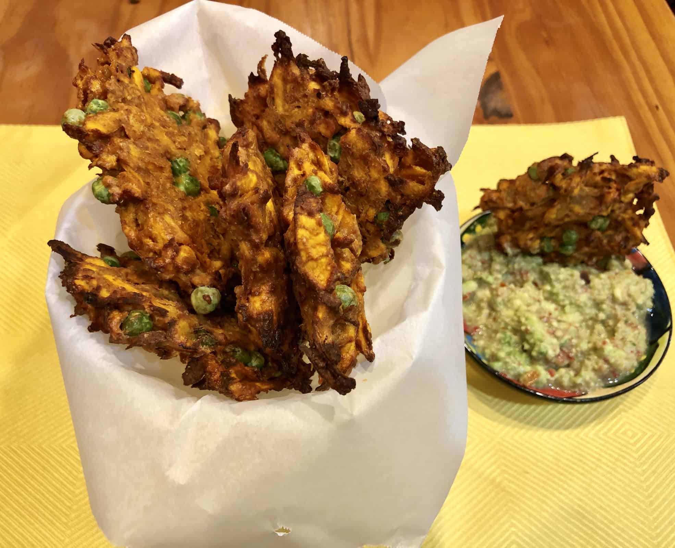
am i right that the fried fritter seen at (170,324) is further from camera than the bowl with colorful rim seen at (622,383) No.
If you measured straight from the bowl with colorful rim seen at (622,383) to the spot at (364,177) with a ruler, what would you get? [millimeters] Close to 168 millimetres.
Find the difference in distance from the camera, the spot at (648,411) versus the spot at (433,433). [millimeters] 89 millimetres behind.
